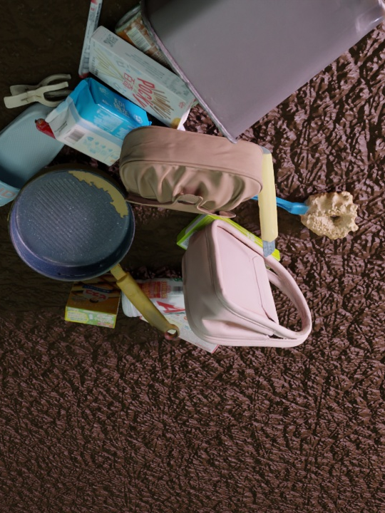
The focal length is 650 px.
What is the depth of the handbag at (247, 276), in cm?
103.7
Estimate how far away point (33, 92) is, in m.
0.934
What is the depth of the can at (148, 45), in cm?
88.8
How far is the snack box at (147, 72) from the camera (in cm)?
88.4
